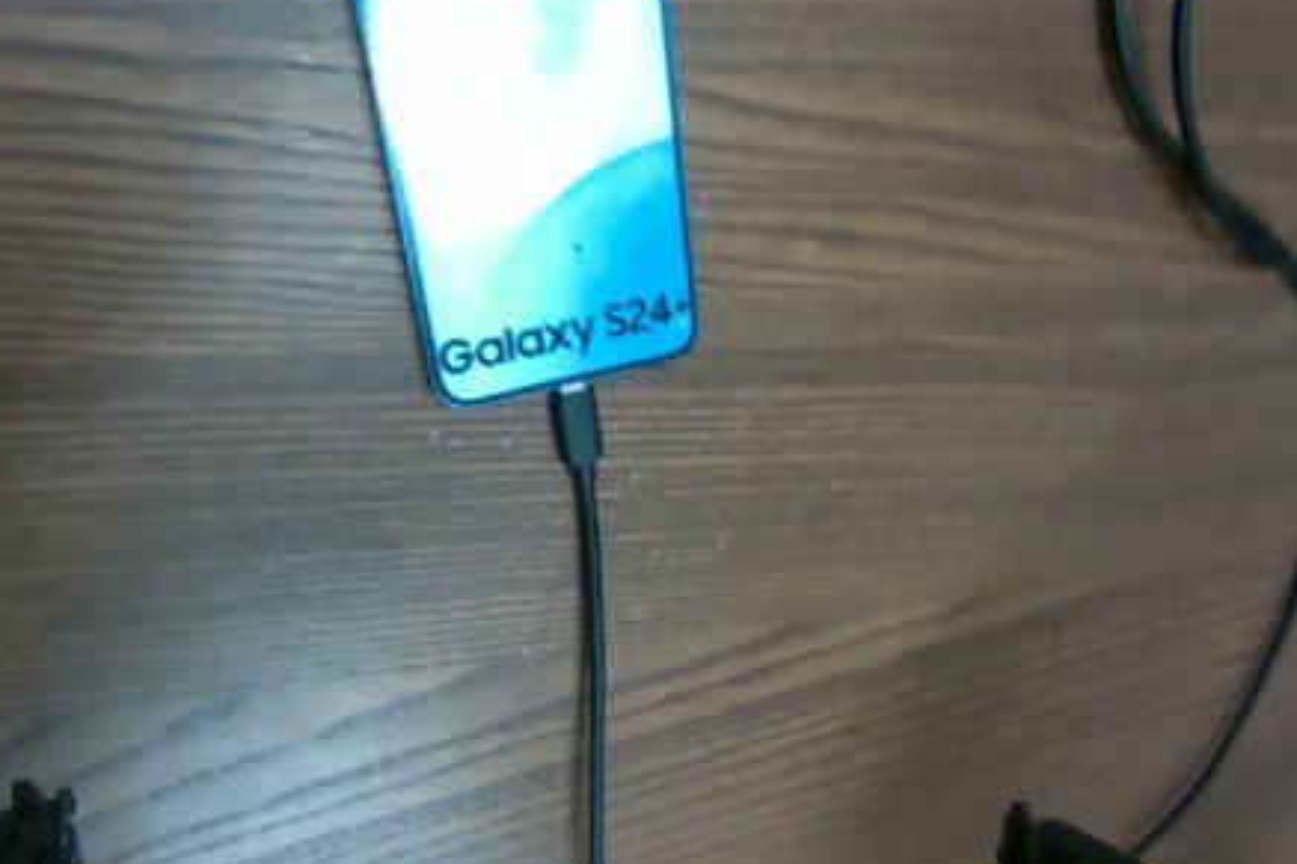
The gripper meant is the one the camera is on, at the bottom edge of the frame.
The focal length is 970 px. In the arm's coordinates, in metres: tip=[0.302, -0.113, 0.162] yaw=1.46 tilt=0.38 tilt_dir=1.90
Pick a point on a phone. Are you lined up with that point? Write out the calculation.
Phone: pixel (517, 63)
Spot straight below the gripper: (320, 456)
Offset right in the picture ~ 0.050 m
Offset up in the picture ~ 0.095 m
Picture right, in the arm's axes = (cos(yaw), sin(yaw)) = (cos(1.46), sin(1.46)) = (0.111, 0.994)
Picture up, in the arm's axes = (-sin(yaw), cos(yaw)) = (-0.994, 0.111)
Move = offset right * picture right + offset up * picture up = 0.050 * (0.111, 0.994) + 0.095 * (-0.994, 0.111) = (-0.089, 0.060) m
Goal = tip + move = (0.302, -0.113) + (-0.089, 0.060) = (0.213, -0.053) m
Distance to move = sqrt((-0.089)**2 + 0.060**2) = 0.107 m
Lined up (within 0.02 m)? 0.107 >= 0.02, so no
